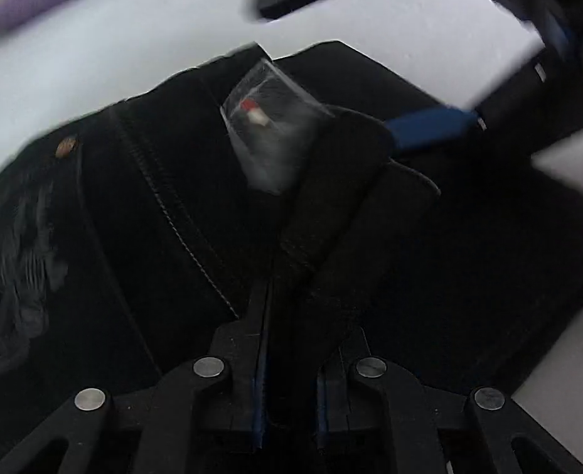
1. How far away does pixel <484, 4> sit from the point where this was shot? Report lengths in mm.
328 mm
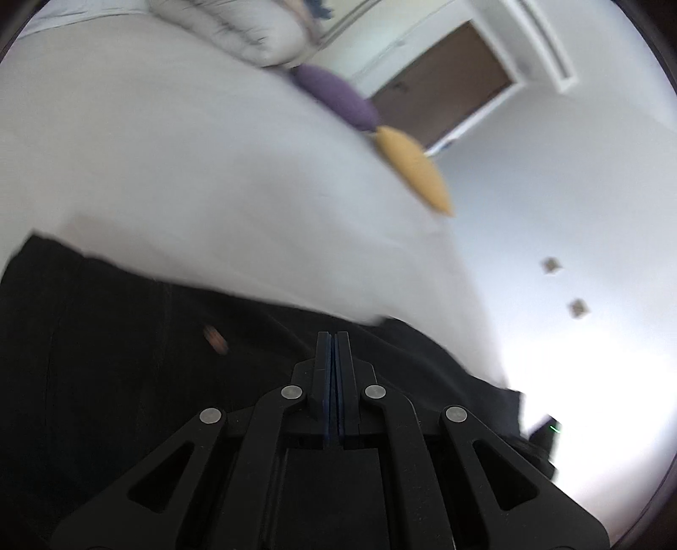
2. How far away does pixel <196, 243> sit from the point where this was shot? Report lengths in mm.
211 mm
